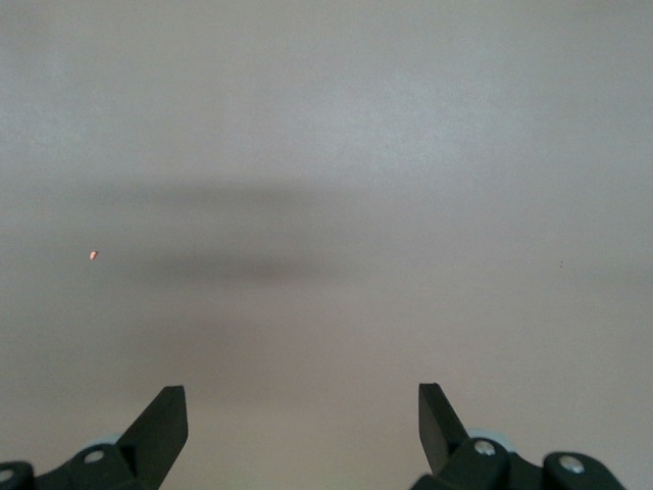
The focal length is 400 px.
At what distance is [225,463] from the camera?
625 millimetres

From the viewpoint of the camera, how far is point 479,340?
0.58 m

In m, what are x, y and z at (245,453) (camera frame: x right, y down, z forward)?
(-0.133, 0.328, 0.622)

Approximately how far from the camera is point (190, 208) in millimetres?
535

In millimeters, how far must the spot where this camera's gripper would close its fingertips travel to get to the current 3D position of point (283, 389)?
463

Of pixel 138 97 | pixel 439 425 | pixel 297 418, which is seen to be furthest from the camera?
pixel 297 418

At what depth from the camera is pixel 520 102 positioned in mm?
505

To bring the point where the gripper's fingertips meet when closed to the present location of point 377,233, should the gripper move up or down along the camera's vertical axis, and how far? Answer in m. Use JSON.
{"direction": "up", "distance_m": 0.078}

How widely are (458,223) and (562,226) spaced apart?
145mm

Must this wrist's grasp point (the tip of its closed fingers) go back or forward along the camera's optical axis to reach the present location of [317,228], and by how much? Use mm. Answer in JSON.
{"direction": "forward", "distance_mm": 378}

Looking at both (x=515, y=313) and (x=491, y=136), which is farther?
(x=515, y=313)

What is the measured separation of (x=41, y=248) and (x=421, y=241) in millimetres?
531

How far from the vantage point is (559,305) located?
567 mm

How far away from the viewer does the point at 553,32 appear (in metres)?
0.49

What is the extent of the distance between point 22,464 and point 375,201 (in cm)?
47.1

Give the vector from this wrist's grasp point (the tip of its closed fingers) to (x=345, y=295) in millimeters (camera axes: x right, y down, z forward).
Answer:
(34, 10, 399)

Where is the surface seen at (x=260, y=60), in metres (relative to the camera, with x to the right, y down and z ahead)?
(-0.086, -0.233, 0.493)

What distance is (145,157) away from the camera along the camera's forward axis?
520 mm

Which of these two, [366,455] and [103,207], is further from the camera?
[366,455]

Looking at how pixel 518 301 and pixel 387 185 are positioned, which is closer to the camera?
pixel 387 185

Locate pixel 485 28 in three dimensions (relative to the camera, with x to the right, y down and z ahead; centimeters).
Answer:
(19.4, -27.1, 48.5)

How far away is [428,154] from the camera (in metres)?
0.52

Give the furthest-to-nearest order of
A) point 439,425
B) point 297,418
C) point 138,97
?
1. point 297,418
2. point 138,97
3. point 439,425

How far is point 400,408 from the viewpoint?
1.983 feet

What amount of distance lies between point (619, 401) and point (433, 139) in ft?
1.63

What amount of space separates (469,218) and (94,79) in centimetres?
52.3

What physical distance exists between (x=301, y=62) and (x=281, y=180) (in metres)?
0.15
